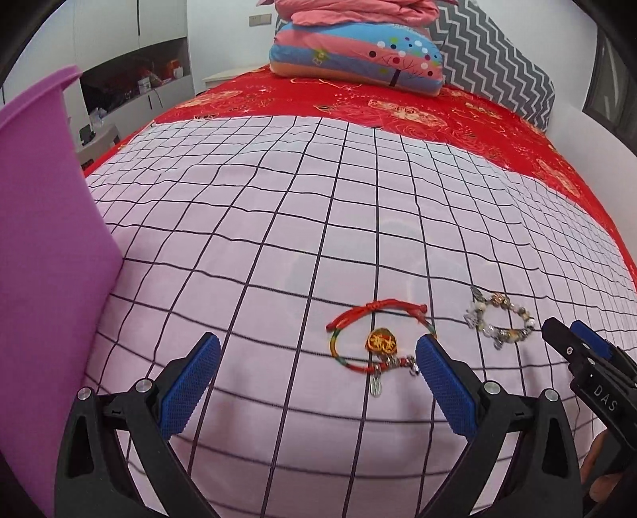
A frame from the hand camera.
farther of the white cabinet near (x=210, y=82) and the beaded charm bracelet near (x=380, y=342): The white cabinet
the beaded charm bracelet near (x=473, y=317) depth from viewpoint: 16.9 cm
